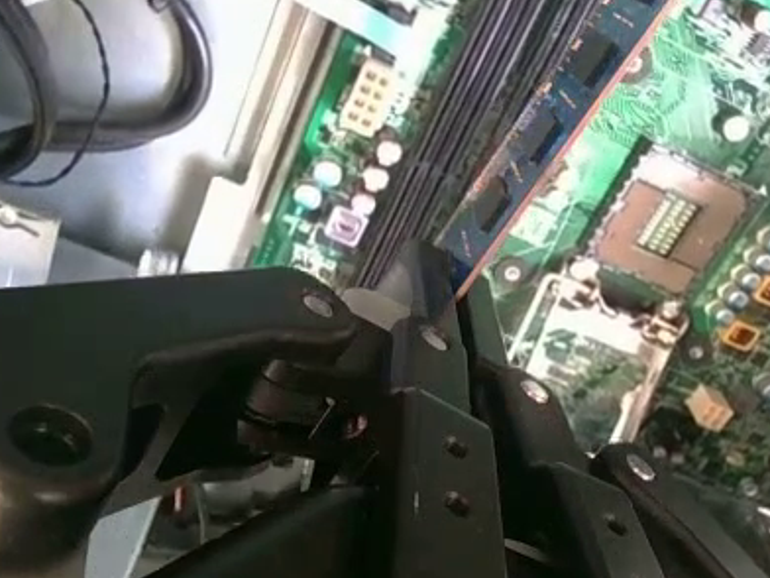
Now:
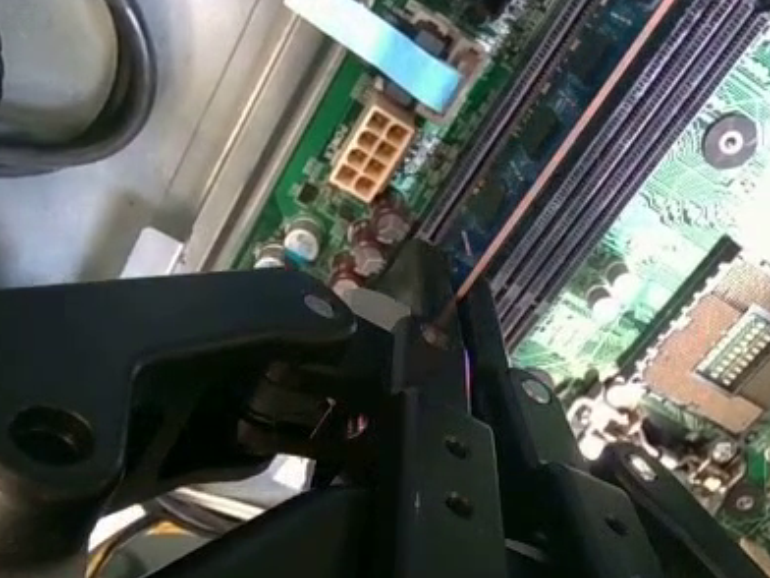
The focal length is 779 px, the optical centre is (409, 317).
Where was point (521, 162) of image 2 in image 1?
[476, 96]
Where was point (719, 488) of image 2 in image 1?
[671, 339]
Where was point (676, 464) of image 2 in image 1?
[632, 323]
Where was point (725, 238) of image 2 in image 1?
[642, 137]
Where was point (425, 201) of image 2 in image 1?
[412, 134]
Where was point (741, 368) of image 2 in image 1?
[673, 239]
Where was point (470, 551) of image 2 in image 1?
on the gripper
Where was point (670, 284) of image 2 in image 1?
[606, 177]
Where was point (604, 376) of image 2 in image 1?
[566, 256]
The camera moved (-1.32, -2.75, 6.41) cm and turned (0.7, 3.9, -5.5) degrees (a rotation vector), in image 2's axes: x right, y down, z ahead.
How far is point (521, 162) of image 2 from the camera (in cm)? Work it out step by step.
In image 1: (476, 96)
Lens distortion: small
Without the rotation = (476, 96) rotated by (-0.7, -3.9, 5.5) degrees = (443, 112)
Shift in x = 443 - 521 = -78 px
Pixels from centre = 443 - 409 = 34 px
Depth = (focal length × move right - pixels from centre × move ahead) / shift = (779 × (-1.32) - 34 × 6.41) / (-78) = (-1028.28 - 217.94) / (-78) = -1246.22 / (-78) = 16.0 cm
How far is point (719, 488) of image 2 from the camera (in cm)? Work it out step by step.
In image 1: (671, 339)
Lens distortion: small
Without the rotation = (671, 339) rotated by (-0.7, -3.9, 5.5) degrees = (610, 370)
Shift in y = 370 - 488 = -118 px
Pixels from centre = 370 - 317 = 53 px
Depth = (focal length × move down - pixels from centre × move ahead) / shift = (779 × (-2.75) - 53 × 6.41) / (-118) = (-2142.25 - 339.73) / (-118) = -2481.98 / (-118) = 21.0 cm
